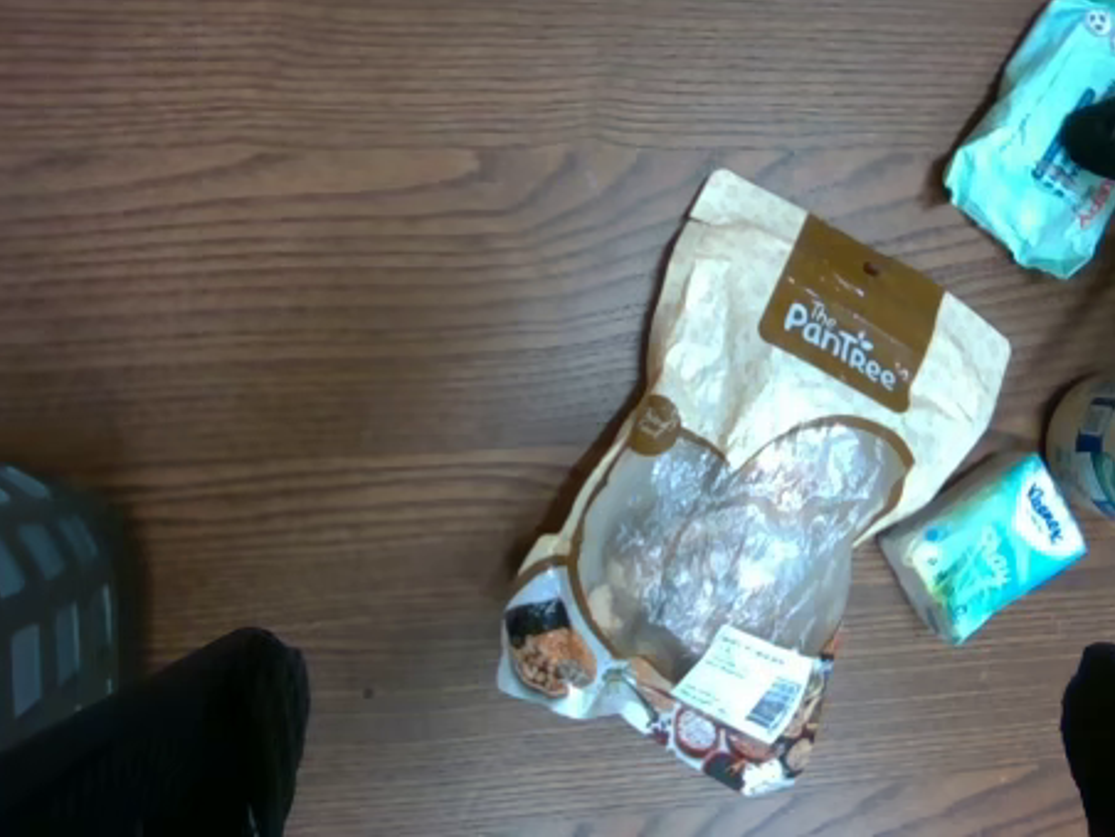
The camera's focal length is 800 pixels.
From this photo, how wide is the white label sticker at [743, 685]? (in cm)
4.1 cm.

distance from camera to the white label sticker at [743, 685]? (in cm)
30.6 cm.

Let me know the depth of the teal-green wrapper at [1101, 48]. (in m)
0.337 m.

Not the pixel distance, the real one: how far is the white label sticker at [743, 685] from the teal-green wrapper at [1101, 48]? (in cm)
30.2 cm.

